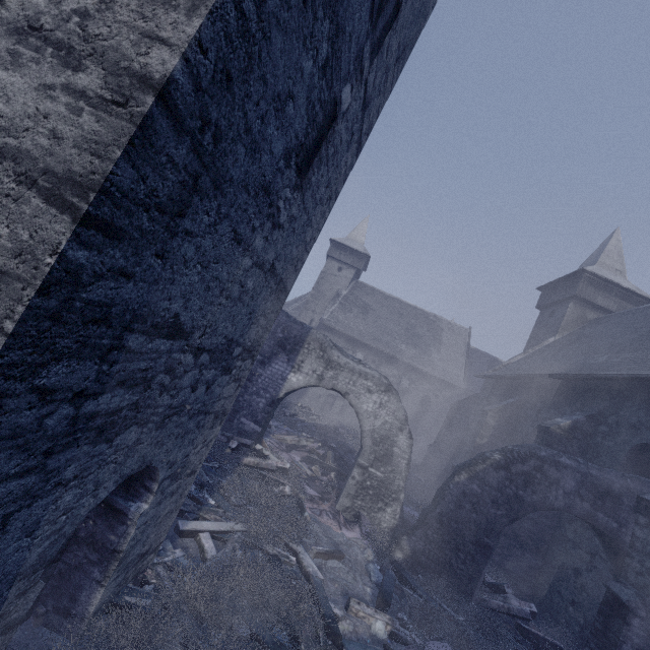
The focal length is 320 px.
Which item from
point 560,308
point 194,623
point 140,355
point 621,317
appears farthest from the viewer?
point 560,308

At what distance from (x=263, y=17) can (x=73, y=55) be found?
95 cm

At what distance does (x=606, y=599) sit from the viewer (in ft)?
20.8

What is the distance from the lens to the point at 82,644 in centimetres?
287

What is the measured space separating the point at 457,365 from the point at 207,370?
28.8 metres

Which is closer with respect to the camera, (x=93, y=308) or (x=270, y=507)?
(x=93, y=308)

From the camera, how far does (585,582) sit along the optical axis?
8.29 meters

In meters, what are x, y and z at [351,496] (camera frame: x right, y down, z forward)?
(0.74, 4.69, 8.91)

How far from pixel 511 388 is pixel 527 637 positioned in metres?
11.1

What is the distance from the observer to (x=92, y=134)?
1326 mm

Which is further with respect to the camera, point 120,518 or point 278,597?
point 278,597

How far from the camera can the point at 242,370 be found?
165 inches

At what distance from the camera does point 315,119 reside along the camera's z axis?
2.89 metres

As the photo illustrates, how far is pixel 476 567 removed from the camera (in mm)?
7355

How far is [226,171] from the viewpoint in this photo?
201cm

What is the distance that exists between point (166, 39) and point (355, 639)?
6961mm

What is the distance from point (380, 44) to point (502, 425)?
1523 centimetres

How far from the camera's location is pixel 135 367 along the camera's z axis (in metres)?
2.03

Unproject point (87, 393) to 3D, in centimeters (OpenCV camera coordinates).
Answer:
(-127, 37, 174)

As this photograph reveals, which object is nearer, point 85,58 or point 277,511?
point 85,58

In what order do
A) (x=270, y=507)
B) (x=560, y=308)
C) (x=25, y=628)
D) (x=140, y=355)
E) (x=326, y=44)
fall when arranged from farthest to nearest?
(x=560, y=308) > (x=270, y=507) > (x=25, y=628) > (x=326, y=44) > (x=140, y=355)

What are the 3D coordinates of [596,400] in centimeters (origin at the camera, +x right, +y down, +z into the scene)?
(891, 248, 1066)

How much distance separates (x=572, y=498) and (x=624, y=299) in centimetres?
1746
